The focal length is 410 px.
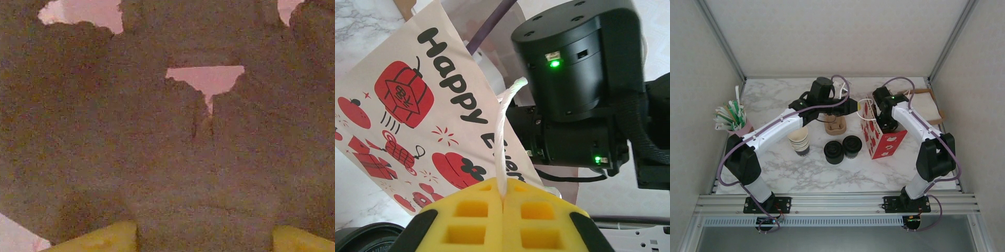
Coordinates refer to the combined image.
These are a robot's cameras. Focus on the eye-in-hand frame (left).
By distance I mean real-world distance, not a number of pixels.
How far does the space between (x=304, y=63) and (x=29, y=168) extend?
2.70 inches

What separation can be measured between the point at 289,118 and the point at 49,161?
0.185 ft

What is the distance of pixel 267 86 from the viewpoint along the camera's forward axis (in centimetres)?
10.1

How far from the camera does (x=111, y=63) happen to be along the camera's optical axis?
0.346ft

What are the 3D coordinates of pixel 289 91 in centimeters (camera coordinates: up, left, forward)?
(0.8, -3.0, 9.8)

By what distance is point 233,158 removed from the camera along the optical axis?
0.301 ft

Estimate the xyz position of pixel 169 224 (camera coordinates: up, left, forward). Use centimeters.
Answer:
(-2.0, -0.1, 8.7)

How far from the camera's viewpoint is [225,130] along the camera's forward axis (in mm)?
97

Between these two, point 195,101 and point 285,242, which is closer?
point 285,242

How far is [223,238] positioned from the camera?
85 mm

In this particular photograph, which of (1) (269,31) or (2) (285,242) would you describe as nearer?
(2) (285,242)

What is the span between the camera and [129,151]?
96 millimetres

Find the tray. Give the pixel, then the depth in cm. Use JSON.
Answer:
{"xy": [182, 147], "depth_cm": 9.5}

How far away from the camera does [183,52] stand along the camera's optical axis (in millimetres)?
105

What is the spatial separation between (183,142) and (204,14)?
3.4 cm

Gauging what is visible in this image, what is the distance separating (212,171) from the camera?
3.54 inches
